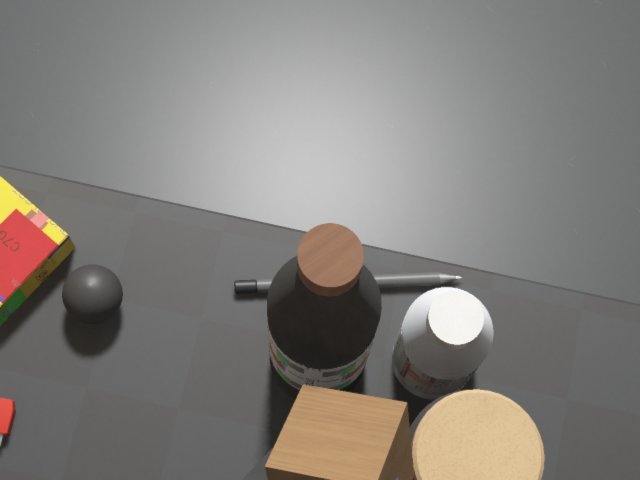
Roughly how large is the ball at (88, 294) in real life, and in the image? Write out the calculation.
Real span: about 3.6 cm
Edges: (62, 294), (122, 294)
Apparent span = 122 - 62 = 60 px
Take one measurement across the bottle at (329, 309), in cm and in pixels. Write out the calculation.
Real span: about 5.9 cm
Edges: (267, 313), (381, 307)
Apparent span = sqrt((381 - 267)^2 + (313 - 307)^2) = 114 px
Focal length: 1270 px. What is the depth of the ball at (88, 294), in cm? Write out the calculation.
Depth = focal length * real span / apparent span = 1270 * 3.6 / 60 = 76.2 cm
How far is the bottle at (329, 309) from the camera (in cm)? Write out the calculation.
Depth = focal length * real span / apparent span = 1270 * 5.9 / 114 = 65.7 cm
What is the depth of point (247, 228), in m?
0.814
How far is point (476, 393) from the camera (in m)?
0.646
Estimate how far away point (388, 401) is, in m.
0.584
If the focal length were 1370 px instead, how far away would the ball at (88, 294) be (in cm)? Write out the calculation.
Depth = focal length * real span / apparent span = 1370 * 3.6 / 60 = 82.2 cm
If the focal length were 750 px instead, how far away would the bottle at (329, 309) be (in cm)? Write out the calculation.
Depth = focal length * real span / apparent span = 750 * 5.9 / 114 = 38.8 cm
